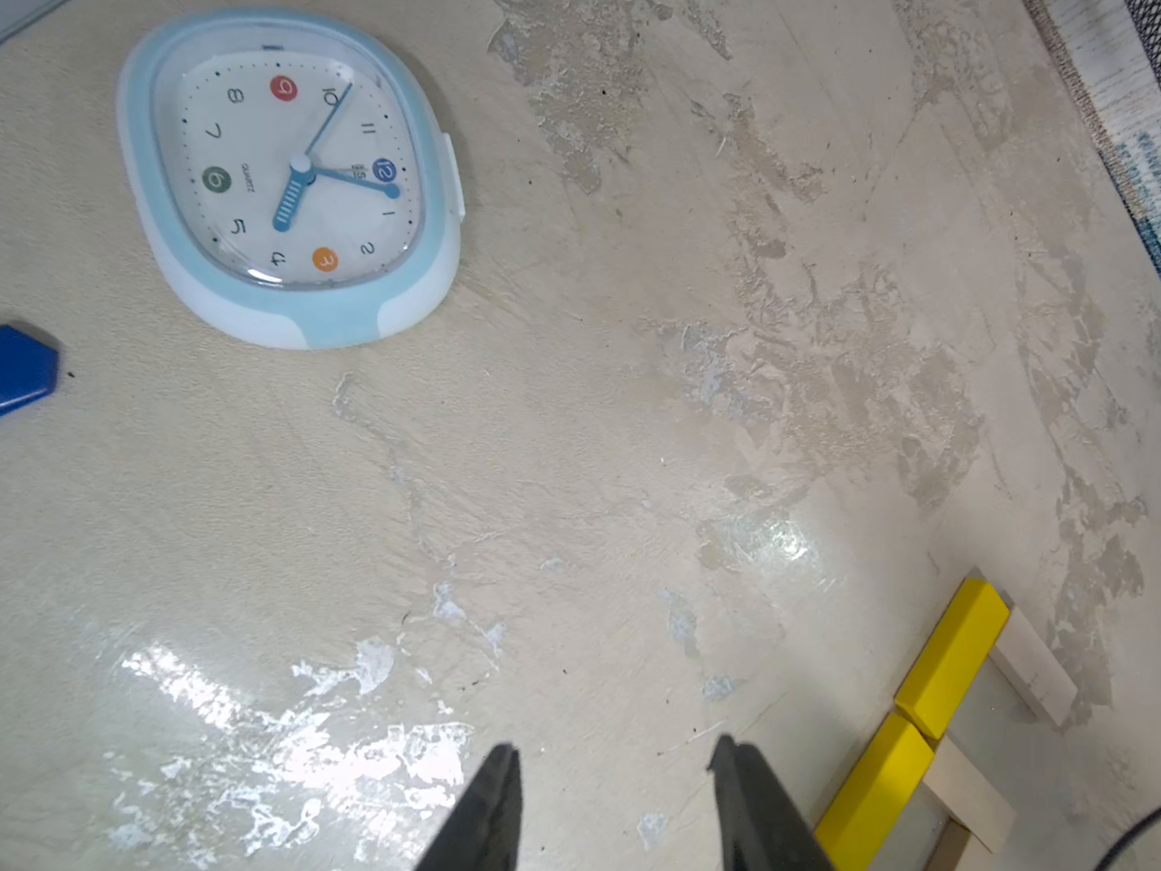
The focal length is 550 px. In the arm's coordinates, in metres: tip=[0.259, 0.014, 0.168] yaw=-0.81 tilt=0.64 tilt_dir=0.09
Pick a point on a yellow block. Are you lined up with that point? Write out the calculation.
Yellow block: at (858, 820)
Spot straight below the gripper: (485, 596)
Offset right in the image ≈ 0.200 m
Offset up in the image ≈ -0.131 m
Image right, in the arm's axes = (cos(yaw), sin(yaw)) = (cos(-0.81), sin(-0.81)) = (0.689, -0.724)
Image up, in the arm's axes = (-sin(yaw), cos(yaw)) = (0.724, 0.689)
Move = offset right × image right + offset up × image up = 0.200 × (0.689, -0.724) + (-0.131) × (0.724, 0.689) = (0.043, -0.235) m
Target = tip + move = (0.259, 0.014) + (0.043, -0.235) = (0.302, -0.221) m
Length of the move = √(0.043² + (-0.235)²) = 0.239 m
Lined up (within 0.02 m)? 0.239 ≥ 0.02, so no
